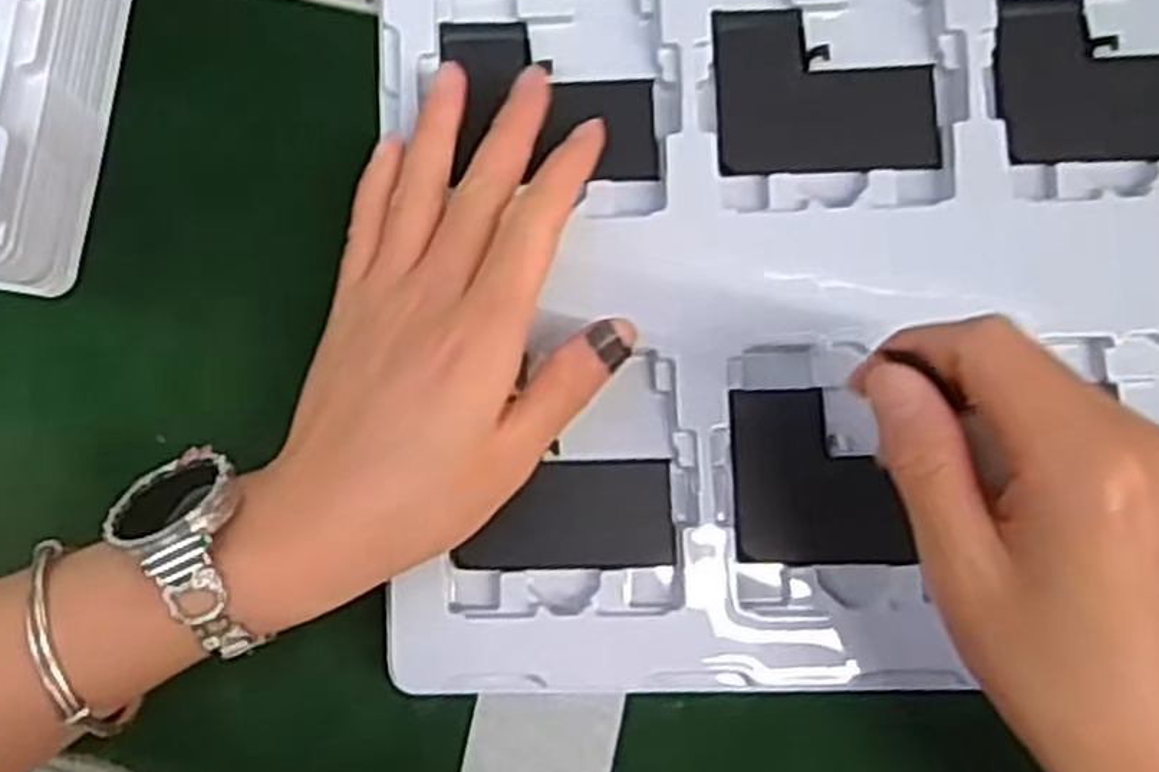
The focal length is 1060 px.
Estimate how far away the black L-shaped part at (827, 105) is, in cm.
38.4
